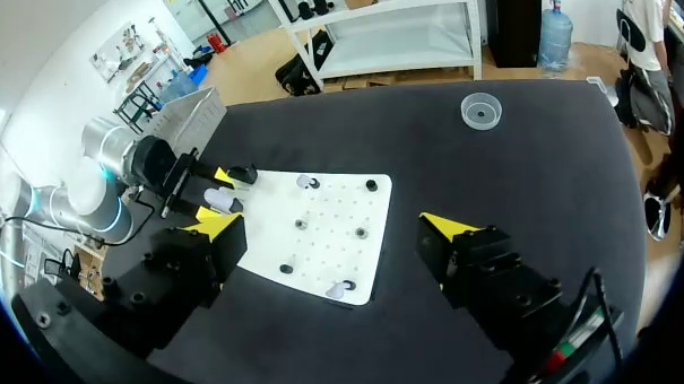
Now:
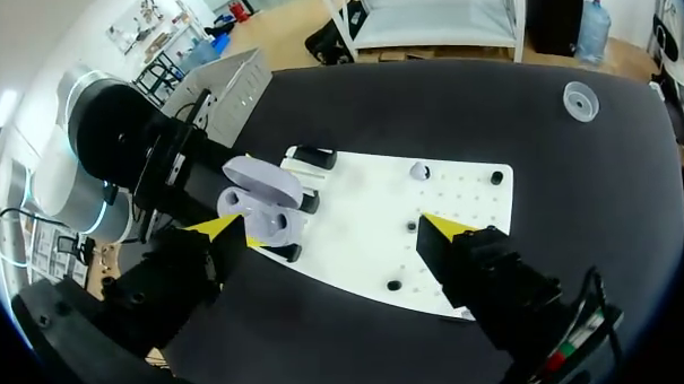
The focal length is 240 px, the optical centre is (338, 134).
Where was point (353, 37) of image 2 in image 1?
[318, 68]
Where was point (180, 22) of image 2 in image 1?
[160, 52]
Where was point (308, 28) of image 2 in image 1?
[280, 59]
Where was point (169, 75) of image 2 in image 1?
[149, 105]
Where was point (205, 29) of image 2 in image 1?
[184, 60]
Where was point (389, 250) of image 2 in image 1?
[286, 243]
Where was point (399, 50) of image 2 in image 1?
[363, 78]
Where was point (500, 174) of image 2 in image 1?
[374, 183]
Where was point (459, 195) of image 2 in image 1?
[341, 201]
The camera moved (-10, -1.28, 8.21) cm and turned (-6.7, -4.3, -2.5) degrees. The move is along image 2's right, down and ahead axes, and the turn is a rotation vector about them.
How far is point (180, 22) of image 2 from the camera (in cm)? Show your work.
Same point in image 1: (160, 52)
Lens distortion: too large to triangulate
Estimated depth ≈ 354.2 cm
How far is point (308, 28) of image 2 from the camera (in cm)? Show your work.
Same point in image 1: (280, 59)
Lens distortion: too large to triangulate
Estimated depth ≈ 246.4 cm
